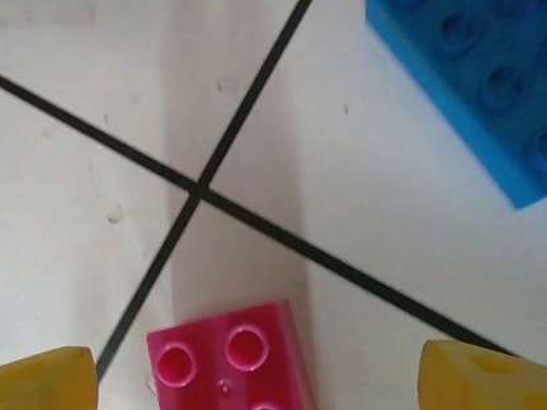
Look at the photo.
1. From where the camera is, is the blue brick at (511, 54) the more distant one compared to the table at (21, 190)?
Nope
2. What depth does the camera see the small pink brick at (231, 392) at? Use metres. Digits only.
0.112
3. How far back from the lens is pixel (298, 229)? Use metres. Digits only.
0.135
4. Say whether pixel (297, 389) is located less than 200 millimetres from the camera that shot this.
Yep
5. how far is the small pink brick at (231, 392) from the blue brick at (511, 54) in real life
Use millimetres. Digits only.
96
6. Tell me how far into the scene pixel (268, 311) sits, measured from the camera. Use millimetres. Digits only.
114
